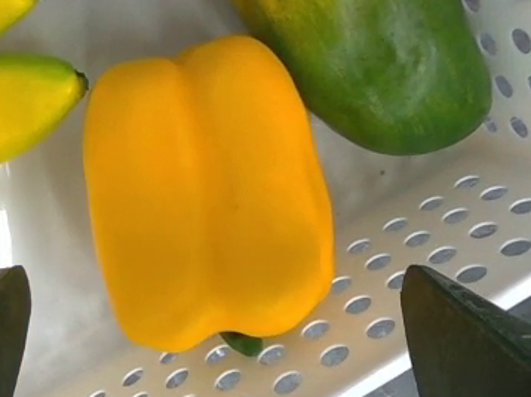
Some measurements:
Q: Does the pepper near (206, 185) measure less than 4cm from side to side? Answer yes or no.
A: No
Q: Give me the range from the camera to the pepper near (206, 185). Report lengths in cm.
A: 15.5
